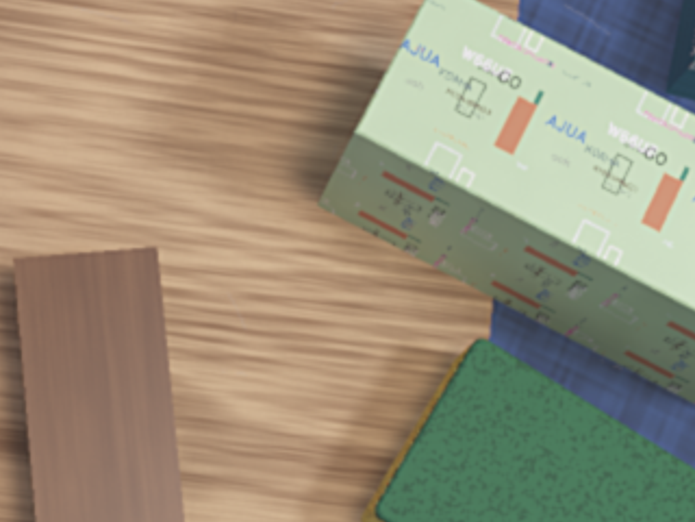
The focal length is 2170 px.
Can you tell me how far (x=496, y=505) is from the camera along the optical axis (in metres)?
0.728

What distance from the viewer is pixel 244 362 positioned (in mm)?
765

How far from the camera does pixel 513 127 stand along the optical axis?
2.284ft

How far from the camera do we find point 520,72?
701mm

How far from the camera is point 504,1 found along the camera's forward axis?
2.655ft

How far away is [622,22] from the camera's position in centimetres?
81.5

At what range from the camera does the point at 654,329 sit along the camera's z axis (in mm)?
729

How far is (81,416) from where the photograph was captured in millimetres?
721
